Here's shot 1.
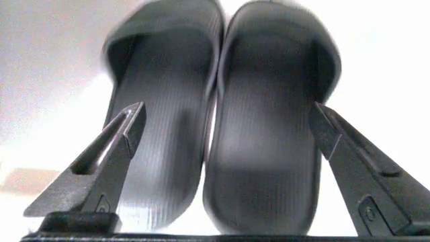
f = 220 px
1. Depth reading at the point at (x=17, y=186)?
193 mm
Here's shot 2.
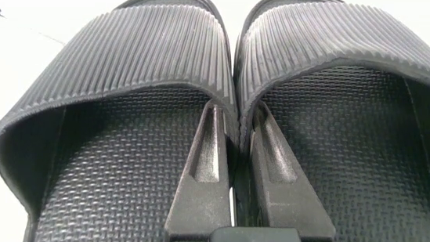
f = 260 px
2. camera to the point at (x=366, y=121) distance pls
154 mm
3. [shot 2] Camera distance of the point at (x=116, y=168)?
148 mm
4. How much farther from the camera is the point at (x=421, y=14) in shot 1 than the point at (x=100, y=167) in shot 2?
70 mm
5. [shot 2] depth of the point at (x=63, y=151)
152 mm
